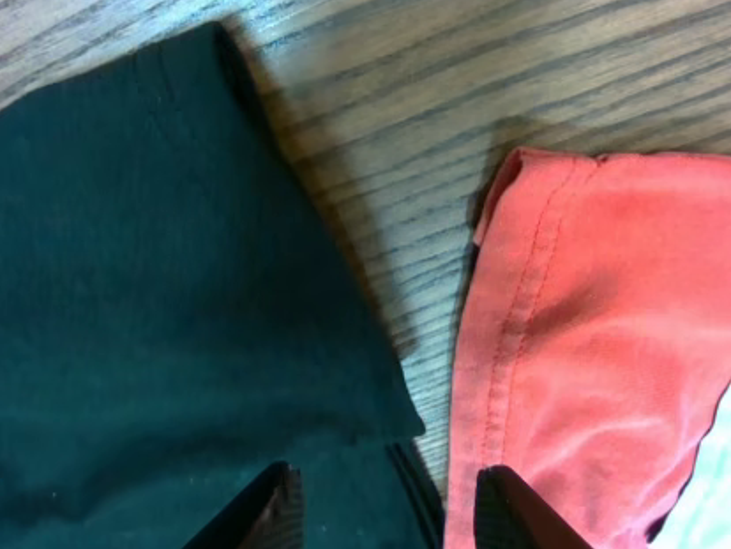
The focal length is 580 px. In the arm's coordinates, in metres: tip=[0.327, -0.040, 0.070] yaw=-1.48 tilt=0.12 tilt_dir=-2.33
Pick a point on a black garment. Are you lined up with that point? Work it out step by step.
Black garment: at (106, 341)
Going straight down, the gripper lands at: (366, 273)
Error right in the image ≈ -0.074 m
Error up in the image ≈ -0.015 m
Image right, in the arm's axes = (cos(yaw), sin(yaw)) = (cos(-1.48), sin(-1.48)) = (0.091, -0.996)
Image up, in the arm's axes = (-sin(yaw), cos(yaw)) = (0.996, 0.091)
Move = error right · image right + error up · image up = -0.074 · (0.091, -0.996) + (-0.015) · (0.996, 0.091) = (-0.022, 0.072) m
Goal = tip + move = (0.327, -0.040) + (-0.022, 0.072) = (0.305, 0.032) m
Length of the move = √((-0.022)² + 0.072²) = 0.075 m
Lined up (within 0.02 m)? 0.075 ≥ 0.02, so no
